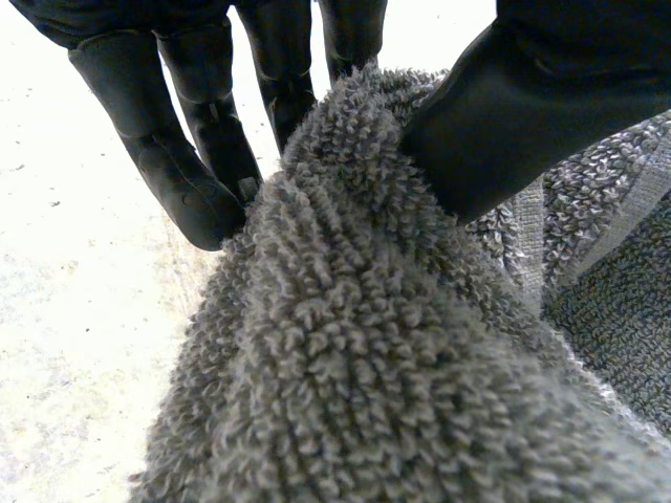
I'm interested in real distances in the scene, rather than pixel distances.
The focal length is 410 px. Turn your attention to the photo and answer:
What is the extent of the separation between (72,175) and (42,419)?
1.014ft

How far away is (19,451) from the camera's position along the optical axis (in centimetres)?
47.3

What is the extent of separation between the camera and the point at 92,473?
1.646 ft

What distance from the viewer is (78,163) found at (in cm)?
55.0

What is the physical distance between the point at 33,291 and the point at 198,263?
203 millimetres

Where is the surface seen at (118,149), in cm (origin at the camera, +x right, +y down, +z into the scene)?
(-30.6, -14.9, 57.5)

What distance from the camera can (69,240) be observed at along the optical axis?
53.2cm

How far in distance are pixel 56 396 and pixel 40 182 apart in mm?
272

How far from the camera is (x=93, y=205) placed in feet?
1.812

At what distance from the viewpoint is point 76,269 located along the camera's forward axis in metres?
0.531

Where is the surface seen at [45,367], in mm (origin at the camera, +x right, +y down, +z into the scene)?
(-355, 137, 498)

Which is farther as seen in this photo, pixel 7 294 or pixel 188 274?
pixel 188 274

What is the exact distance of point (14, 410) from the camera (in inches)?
18.78

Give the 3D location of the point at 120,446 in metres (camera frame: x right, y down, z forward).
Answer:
(-0.276, 0.245, 0.520)

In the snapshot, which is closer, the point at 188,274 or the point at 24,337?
the point at 24,337

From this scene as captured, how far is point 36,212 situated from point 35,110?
0.137m

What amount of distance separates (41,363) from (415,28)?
79.2 cm

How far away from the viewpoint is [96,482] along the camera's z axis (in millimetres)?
502

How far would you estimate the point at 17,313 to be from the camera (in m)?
0.494

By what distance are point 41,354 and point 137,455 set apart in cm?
17.5
